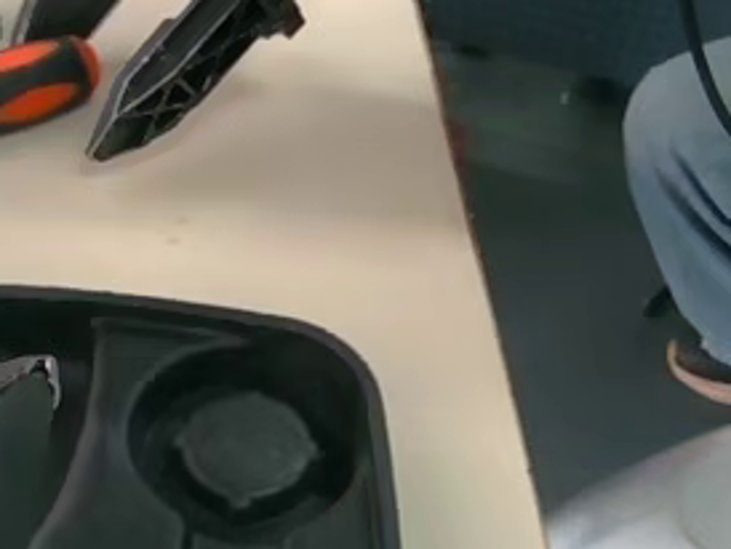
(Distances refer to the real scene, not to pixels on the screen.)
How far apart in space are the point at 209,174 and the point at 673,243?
2.093 ft

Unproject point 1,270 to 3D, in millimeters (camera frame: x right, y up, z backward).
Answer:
(-110, 1, -318)

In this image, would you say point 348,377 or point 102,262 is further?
point 102,262

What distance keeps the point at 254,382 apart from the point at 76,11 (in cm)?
19.1

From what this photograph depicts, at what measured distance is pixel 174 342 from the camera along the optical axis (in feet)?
0.899

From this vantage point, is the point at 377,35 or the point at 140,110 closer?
the point at 140,110

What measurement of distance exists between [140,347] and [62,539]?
0.060 metres

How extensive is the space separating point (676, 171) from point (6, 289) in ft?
2.317

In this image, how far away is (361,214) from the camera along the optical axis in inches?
14.07

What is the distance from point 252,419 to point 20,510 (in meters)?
0.175

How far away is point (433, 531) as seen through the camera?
270mm

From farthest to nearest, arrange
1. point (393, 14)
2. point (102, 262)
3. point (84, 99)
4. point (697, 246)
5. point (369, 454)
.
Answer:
point (697, 246) > point (393, 14) > point (84, 99) > point (102, 262) > point (369, 454)

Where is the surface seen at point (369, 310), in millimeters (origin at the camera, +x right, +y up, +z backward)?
(1, -11, -325)

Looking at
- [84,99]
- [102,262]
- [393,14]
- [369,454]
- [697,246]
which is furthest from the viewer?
[697,246]

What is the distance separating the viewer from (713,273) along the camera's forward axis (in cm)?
90.8

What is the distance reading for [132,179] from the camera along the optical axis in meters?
0.355

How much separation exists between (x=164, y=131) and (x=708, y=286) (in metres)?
0.659

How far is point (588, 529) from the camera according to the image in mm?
473

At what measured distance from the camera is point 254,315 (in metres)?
0.276

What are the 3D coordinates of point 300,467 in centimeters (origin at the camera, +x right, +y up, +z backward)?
(-1.6, -4.8, -25.7)

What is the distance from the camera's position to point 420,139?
15.41 inches

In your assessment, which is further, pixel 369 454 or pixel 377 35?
pixel 377 35

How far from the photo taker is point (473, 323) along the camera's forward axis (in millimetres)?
328
